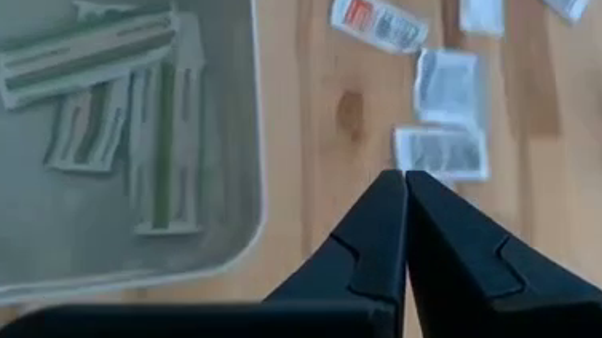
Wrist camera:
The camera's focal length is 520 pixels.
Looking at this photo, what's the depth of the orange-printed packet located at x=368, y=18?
32.7 centimetres
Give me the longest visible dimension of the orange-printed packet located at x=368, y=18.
6.2 centimetres
